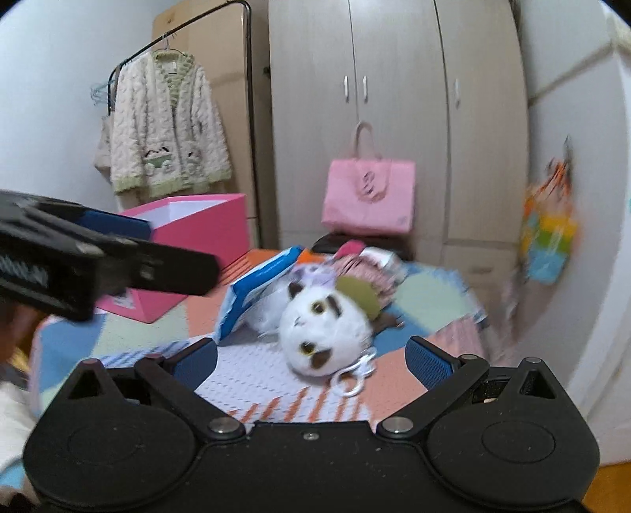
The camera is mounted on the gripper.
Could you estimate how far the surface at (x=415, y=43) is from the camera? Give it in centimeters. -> Estimated at 81.9cm.
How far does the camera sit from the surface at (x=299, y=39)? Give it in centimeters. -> 93.0cm, roughly.
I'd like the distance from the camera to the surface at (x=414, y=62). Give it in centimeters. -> The depth is 85.5cm.
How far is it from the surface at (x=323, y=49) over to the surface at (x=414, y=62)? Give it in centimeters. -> Around 36.2cm.
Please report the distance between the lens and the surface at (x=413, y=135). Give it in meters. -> I'd say 0.979m.
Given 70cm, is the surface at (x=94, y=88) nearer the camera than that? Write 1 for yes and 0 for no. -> 0
